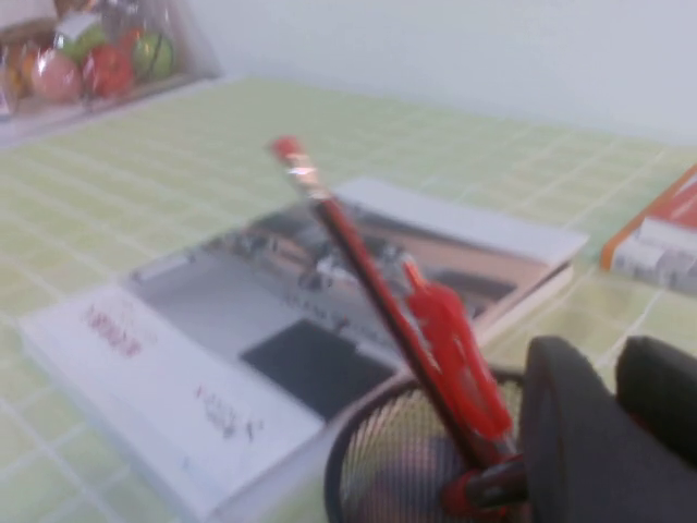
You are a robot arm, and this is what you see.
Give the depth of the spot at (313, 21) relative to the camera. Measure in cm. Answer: Approx. 92.9 centimetres
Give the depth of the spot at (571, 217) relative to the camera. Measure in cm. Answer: Approx. 53.0 centimetres
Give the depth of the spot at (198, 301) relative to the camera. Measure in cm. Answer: Approx. 41.0 centimetres
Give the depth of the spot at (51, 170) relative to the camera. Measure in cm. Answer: Approx. 74.6 centimetres
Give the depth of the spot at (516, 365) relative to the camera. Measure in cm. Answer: Approx. 37.1 centimetres
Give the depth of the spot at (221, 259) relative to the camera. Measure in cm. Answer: Approx. 45.6 centimetres
